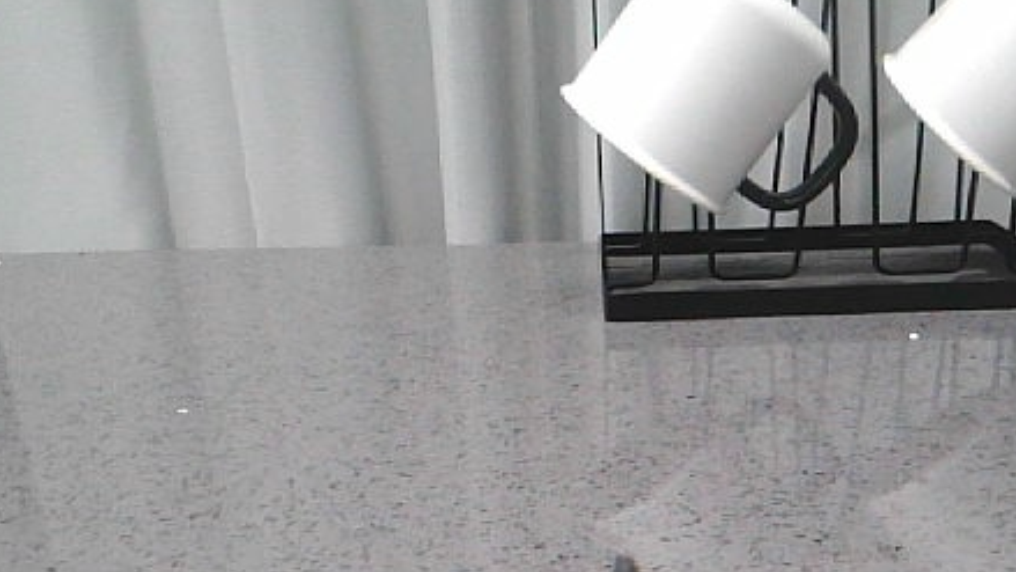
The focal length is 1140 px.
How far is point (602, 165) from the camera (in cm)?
67.3
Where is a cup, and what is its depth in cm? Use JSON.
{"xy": [707, 59], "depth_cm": 47.6}
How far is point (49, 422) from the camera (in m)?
0.448
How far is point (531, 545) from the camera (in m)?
0.343
